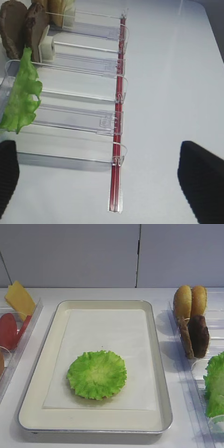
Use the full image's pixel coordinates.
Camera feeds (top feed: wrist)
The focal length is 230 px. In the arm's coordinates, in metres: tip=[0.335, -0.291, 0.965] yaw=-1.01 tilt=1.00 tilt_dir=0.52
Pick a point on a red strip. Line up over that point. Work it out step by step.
Red strip: at (117, 140)
Spot straight below the gripper: (88, 221)
Gap right in the picture ≈ 0.037 m
Gap up in the picture ≈ 0.102 m
Picture right, in the arm's axes = (cos(yaw), sin(yaw)) = (cos(-1.01), sin(-1.01)) = (0.532, -0.847)
Picture up, in the arm's axes = (-sin(yaw), cos(yaw)) = (0.847, 0.532)
Move = gap right × picture right + gap up × picture up = 0.037 × (0.532, -0.847) + 0.102 × (0.847, 0.532) = (0.106, 0.023) m
Target = tip + move = (0.335, -0.291) + (0.106, 0.023) = (0.441, -0.268) m
Length of the move = √(0.106² + 0.023²) = 0.108 m
Lined up already (within 0.02 m)? 0.108 ≥ 0.02, so no
